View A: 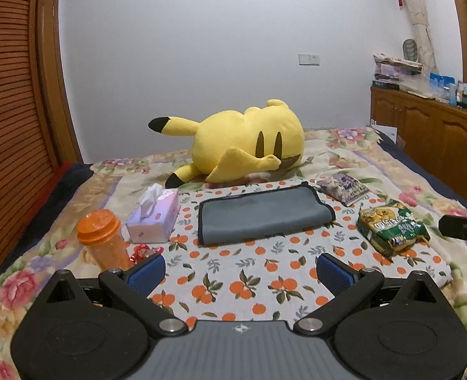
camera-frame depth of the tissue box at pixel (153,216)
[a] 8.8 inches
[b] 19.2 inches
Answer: [b] 19.2 inches
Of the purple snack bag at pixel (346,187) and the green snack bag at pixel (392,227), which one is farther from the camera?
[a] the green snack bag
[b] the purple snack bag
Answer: [b] the purple snack bag
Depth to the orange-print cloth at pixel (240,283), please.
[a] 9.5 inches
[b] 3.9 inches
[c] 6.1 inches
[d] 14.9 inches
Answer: [d] 14.9 inches
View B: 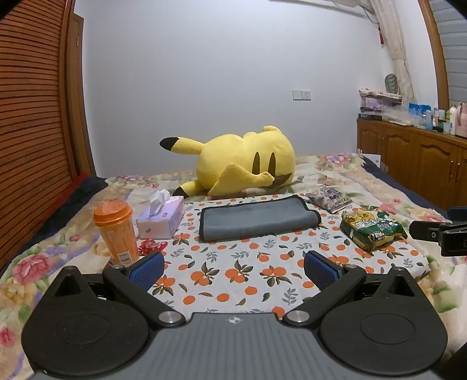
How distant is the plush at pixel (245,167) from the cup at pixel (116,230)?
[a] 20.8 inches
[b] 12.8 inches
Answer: [a] 20.8 inches
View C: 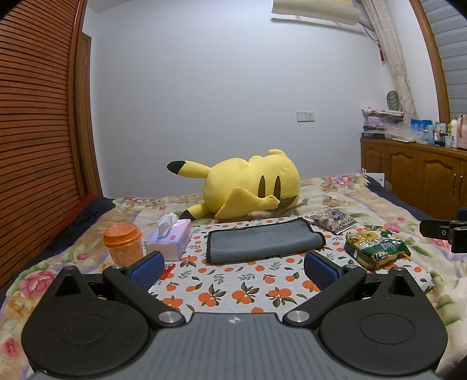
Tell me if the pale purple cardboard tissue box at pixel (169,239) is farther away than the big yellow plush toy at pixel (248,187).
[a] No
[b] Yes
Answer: [a] No
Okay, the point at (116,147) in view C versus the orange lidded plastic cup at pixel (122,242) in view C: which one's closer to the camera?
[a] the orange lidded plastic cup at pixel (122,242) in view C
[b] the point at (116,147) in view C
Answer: [a] the orange lidded plastic cup at pixel (122,242) in view C
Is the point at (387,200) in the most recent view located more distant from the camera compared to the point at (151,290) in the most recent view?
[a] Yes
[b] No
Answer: [a] Yes
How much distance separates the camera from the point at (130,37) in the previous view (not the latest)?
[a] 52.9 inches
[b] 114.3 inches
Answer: [a] 52.9 inches
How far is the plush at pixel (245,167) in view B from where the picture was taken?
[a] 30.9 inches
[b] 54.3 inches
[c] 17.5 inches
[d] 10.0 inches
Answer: [a] 30.9 inches
